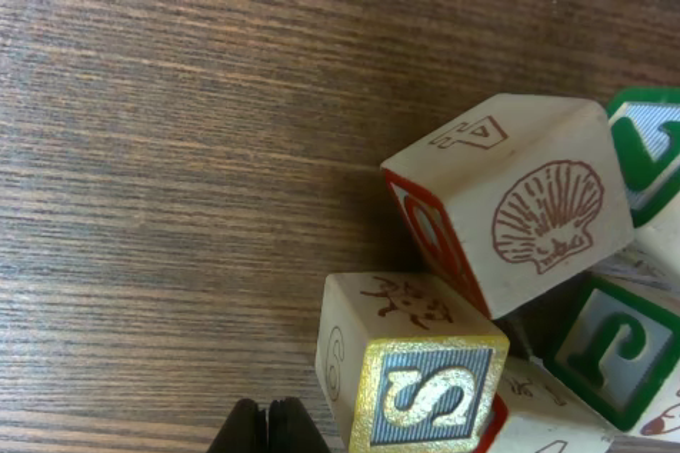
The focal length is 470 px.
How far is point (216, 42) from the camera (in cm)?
9.1
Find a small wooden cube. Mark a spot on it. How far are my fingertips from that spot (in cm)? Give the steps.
Where the fingertips would meet: at (268, 422), depth ~ 9.5 cm
Small wooden cube: at (409, 349), depth ~ 8.7 cm
Ahead = object depth - fingertip depth = 8.7 - 9.5 = -0.8 cm
Right of the fingertips ~ 2.7 cm
Down from the fingertips ~ -1.7 cm
Distance = sqrt(ahead**2 + right**2 + down**2) = sqrt((-0.8)**2 + 2.7**2 + (-1.7)**2) = 3.3 cm
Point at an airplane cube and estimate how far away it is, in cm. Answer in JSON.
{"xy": [637, 356], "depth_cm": 10.6}
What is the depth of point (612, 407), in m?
0.109
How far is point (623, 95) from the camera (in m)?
0.103
